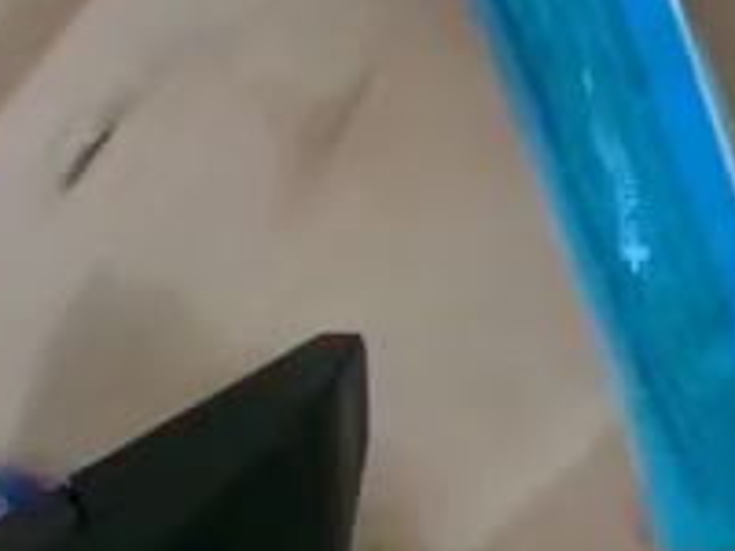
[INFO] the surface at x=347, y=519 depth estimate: 10.3 cm
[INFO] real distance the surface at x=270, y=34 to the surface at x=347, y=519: 8.3 cm
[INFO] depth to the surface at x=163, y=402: 18.9 cm
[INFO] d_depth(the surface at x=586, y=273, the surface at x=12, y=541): 6.9 cm
